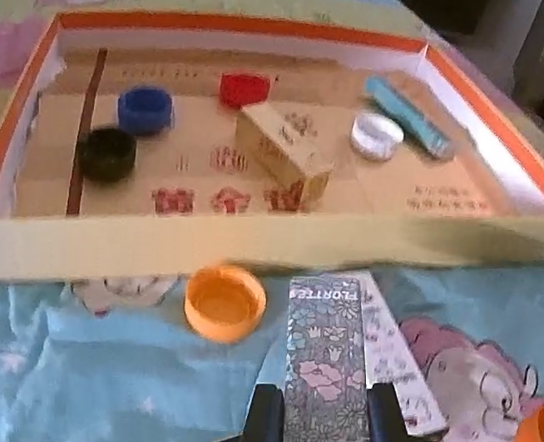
Taking point column 73, row 37 as the reference, how far behind it is point column 403, row 62 in depth? I need it in centimetres. about 6.4 cm
I want to know how far point column 105, row 159 is from the camera. I need it in centimetres. about 23.7 cm
Has point column 536, row 62 got more than 270 cm of space between it and the camera? no
Tell me the distance from the viewpoint to point column 74, row 402. I need it in centimetres. about 15.6 cm
Give an estimate of the distance between point column 74, row 402 and point column 403, row 62. I need it in centimetres. about 35.8 cm
